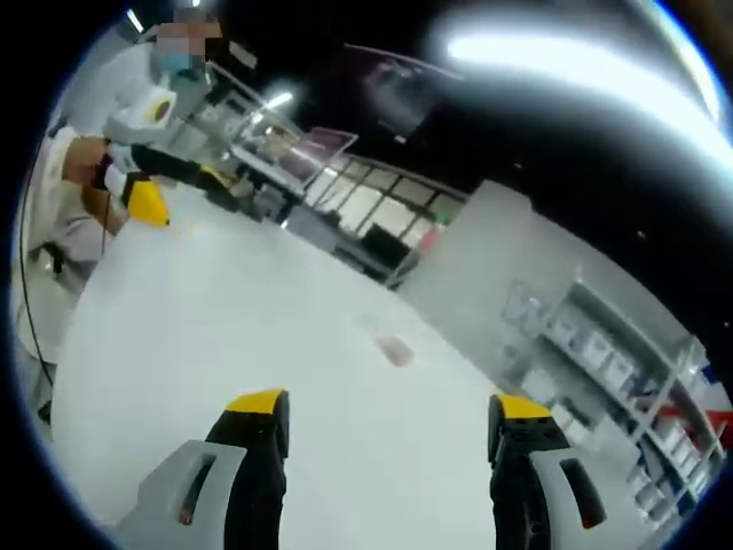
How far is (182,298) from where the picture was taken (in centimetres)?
17.4

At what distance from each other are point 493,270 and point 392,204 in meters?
2.330

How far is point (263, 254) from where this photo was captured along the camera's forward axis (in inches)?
17.29

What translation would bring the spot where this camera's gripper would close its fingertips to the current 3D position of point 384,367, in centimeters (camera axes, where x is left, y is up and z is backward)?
(0.8, -8.4, -26.1)

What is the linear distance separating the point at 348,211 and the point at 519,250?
3.284 meters

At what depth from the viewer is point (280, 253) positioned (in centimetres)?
52.0

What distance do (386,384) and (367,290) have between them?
1.871ft

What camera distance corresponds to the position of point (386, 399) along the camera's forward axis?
0.297m

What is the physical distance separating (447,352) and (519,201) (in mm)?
2564

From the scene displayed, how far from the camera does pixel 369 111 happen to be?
0.622m

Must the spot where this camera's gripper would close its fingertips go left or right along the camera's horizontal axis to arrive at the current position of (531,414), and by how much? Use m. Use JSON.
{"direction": "right", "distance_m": 0.051}

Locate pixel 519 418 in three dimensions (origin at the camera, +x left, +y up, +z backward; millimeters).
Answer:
(-55, -54, -75)

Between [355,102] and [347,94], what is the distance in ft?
0.191

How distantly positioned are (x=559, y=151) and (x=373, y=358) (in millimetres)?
2656

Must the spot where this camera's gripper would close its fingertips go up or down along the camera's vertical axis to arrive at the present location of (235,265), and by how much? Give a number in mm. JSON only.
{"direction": "up", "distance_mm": 83}

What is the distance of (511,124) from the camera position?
1.906 meters

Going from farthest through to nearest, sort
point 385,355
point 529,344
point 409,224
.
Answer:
point 409,224
point 529,344
point 385,355

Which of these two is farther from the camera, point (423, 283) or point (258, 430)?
point (423, 283)

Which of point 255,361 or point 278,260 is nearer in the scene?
point 255,361

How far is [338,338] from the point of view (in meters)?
0.368

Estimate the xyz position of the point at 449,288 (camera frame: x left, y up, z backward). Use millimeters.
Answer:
(-765, -52, -2693)

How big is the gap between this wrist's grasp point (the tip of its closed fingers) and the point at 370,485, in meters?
0.109

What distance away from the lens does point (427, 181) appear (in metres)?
3.940

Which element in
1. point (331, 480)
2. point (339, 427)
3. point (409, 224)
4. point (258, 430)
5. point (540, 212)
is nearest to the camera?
point (258, 430)

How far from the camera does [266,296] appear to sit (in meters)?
0.314

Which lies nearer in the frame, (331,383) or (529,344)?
(331,383)

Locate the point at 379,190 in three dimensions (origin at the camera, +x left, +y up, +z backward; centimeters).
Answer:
(4.9, 177.4, -441.0)
